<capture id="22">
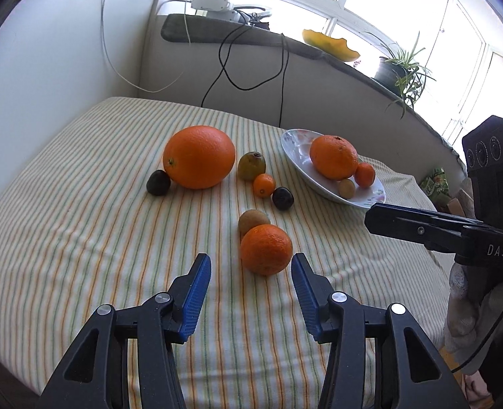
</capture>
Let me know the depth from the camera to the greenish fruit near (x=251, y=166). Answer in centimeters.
22.6
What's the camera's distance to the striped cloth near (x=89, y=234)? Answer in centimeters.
13.1
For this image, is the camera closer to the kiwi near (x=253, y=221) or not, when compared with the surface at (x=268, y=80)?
Yes
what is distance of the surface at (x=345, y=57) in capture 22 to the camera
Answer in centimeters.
42.8
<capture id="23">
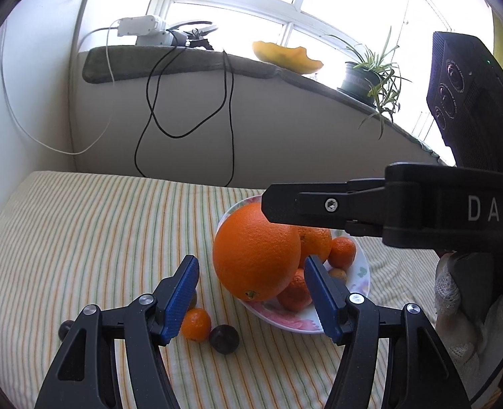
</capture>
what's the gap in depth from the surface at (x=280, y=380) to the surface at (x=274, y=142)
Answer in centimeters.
36.3
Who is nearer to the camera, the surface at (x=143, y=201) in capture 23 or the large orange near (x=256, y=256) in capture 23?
large orange near (x=256, y=256) in capture 23
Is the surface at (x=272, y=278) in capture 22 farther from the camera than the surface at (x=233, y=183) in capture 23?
No
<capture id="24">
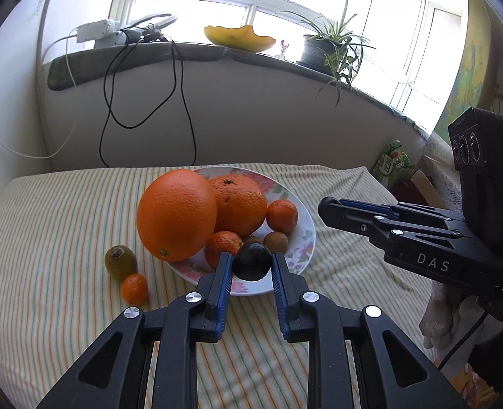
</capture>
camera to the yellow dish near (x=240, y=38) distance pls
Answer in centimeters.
34.1
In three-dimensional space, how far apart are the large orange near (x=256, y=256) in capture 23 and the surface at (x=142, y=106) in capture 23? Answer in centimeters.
40.2
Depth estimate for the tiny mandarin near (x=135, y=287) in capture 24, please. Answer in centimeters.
14.3
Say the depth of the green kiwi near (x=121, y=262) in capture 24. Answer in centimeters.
15.0
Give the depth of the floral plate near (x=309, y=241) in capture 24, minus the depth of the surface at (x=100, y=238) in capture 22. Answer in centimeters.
8.2
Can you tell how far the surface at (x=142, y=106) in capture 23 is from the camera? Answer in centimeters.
35.1
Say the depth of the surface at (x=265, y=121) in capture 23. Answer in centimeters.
44.5
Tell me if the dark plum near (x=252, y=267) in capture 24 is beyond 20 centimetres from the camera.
No
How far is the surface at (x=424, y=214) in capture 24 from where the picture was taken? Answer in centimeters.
12.7
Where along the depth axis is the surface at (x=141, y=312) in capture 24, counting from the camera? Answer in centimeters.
6.7
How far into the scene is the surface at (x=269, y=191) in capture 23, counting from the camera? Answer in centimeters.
9.5
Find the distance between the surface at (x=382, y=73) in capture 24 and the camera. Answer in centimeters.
121.3
